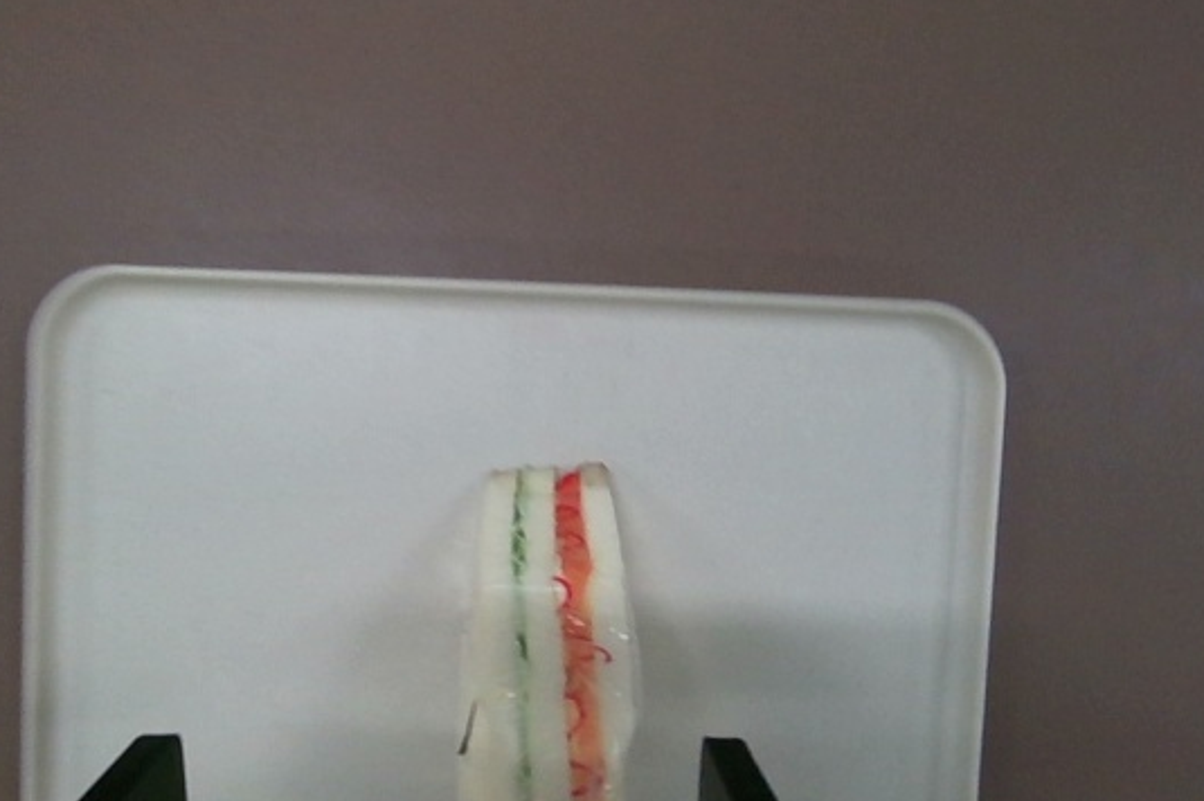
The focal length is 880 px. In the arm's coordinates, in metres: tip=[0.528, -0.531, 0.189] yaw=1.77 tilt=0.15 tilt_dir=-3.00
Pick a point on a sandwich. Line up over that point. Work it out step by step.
Sandwich: pixel (552, 662)
Spot straight below the gripper: (474, 616)
Error right in the picture ~ 0.026 m
Error up in the picture ~ -0.012 m
Picture right, in the arm's axes = (cos(yaw), sin(yaw)) = (cos(1.77), sin(1.77)) = (-0.198, 0.980)
Picture up, in the arm's axes = (-sin(yaw), cos(yaw)) = (-0.980, -0.198)
Move = error right * picture right + error up * picture up = 0.026 * (-0.198, 0.980) + (-0.012) * (-0.980, -0.198) = (0.007, 0.028) m
Goal = tip + move = (0.528, -0.531) + (0.007, 0.028) = (0.535, -0.503) m
Length of the move = sqrt(0.007**2 + 0.028**2) = 0.029 m
Lined up to begin with (within 0.02 m)? 0.029 >= 0.02, so no
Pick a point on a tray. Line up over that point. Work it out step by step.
Tray: pixel (239, 482)
Spot straight below the gripper: (474, 616)
Error right in the picture ~ -0.092 m
Error up in the picture ~ 0.047 m
Picture right, in the arm's axes = (cos(yaw), sin(yaw)) = (cos(1.77), sin(1.77)) = (-0.198, 0.980)
Picture up, in the arm's axes = (-sin(yaw), cos(yaw)) = (-0.980, -0.198)
Move = error right * picture right + error up * picture up = -0.092 * (-0.198, 0.980) + 0.047 * (-0.980, -0.198) = (-0.028, -0.099) m
Goal = tip + move = (0.528, -0.531) + (-0.028, -0.099) = (0.500, -0.630) m
Length of the move = sqrt((-0.028)**2 + (-0.099)**2) = 0.103 m
Lined up to begin with (within 0.02 m)? 0.103 >= 0.02, so no
